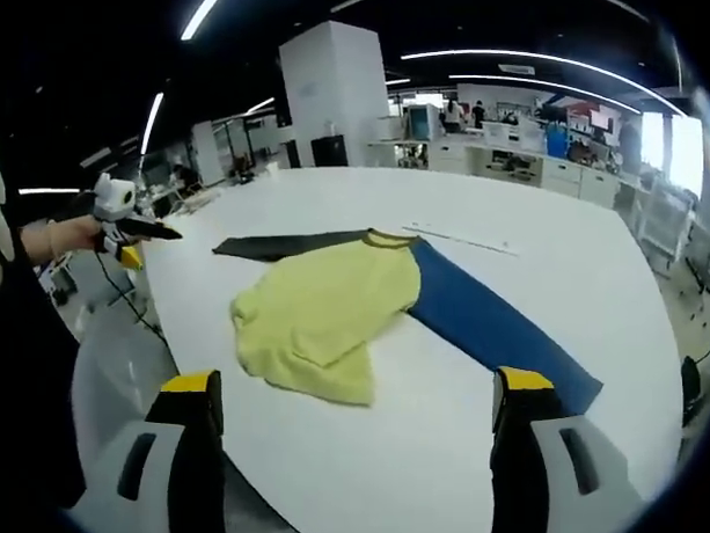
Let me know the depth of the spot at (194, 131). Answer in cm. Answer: Roughly 443.3 centimeters.
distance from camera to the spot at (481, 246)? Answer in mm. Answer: Roughly 479 millimeters.
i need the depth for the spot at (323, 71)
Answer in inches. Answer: Roughly 91.9 inches.
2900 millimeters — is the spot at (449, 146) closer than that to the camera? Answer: Yes.
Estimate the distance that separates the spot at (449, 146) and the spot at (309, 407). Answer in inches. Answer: Roughly 96.9 inches.
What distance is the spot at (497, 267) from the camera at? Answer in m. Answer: Roughly 0.410 meters.
